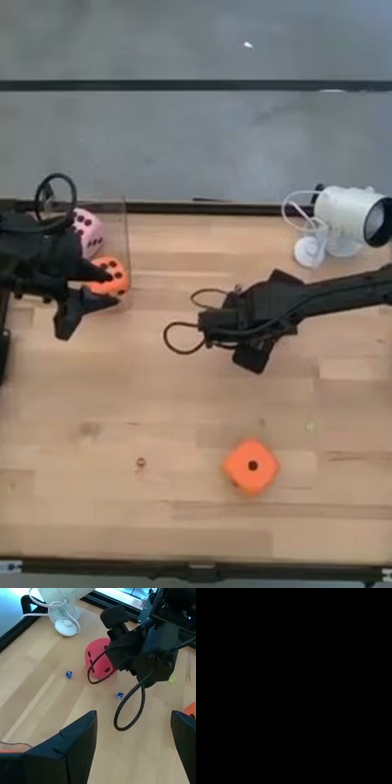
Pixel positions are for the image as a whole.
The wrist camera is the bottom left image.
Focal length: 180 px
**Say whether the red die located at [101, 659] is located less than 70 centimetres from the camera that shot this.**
Yes

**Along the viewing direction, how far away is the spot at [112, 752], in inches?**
15.9 inches

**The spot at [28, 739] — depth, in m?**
0.394 metres

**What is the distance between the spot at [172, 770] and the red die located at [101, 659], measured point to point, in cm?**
32.4 centimetres

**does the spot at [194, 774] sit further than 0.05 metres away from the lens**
Yes

